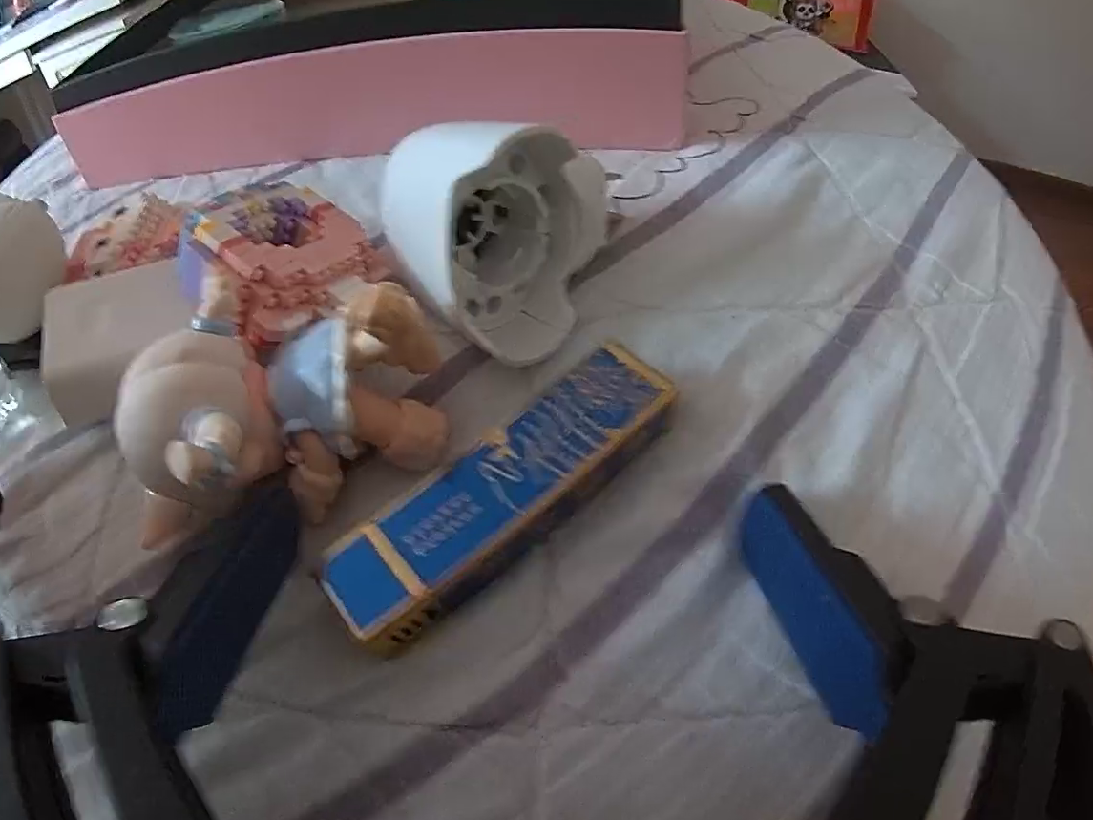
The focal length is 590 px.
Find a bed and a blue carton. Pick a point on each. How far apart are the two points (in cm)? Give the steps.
Bed: pixel (863, 271), depth ≈ 15.0 cm
Blue carton: pixel (510, 491), depth ≈ 10.6 cm
Gap across the image ≈ 11.3 cm
Depth gap = 15.0 - 10.6 = 4.4 cm
Straight-line distance = √(gap across the image² + depth gap²) = √(11.3² + 4.4²) = 12.1 cm
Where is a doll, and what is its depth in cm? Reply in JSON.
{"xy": [262, 405], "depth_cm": 11.4}
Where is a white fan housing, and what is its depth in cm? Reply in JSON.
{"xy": [500, 242], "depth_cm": 14.2}
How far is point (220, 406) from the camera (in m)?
0.106
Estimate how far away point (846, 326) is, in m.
0.138
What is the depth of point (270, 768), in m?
0.080
